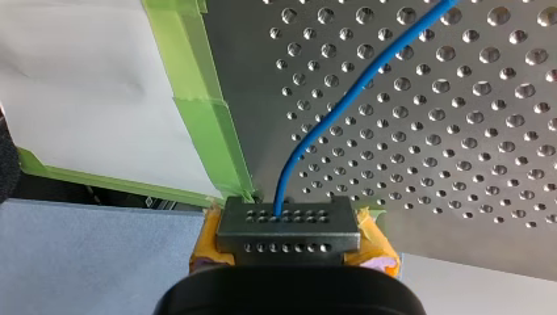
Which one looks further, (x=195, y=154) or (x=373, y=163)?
(x=195, y=154)

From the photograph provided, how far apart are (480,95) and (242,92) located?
0.478ft

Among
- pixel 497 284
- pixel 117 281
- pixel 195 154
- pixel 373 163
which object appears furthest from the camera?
pixel 117 281

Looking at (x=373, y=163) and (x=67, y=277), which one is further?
(x=67, y=277)

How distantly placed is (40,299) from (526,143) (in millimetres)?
633

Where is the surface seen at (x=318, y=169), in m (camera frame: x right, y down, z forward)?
(0.030, 0.001, 0.307)

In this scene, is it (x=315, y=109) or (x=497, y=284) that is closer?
(x=315, y=109)

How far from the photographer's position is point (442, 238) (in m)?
0.321

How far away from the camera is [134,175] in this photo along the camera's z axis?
1.355 ft

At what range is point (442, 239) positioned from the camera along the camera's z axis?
0.322 m

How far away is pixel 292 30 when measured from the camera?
22.2cm

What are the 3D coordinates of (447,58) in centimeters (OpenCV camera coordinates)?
(8.7, -5.8, 20.7)

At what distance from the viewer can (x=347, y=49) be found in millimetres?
220

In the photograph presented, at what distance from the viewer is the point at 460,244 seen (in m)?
0.320

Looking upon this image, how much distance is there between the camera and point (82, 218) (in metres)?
0.454

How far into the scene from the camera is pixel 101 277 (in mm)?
510

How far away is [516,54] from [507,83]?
0.017 metres

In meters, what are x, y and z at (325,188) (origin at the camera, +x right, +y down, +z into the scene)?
(0.037, 0.016, 0.321)

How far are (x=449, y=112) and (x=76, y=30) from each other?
25.7 centimetres

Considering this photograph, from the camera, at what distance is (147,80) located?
0.963 feet

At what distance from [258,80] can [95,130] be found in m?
0.196

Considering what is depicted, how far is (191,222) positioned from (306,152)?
0.184 metres

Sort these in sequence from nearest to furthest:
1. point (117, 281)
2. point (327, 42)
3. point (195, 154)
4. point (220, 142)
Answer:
point (327, 42) → point (220, 142) → point (195, 154) → point (117, 281)
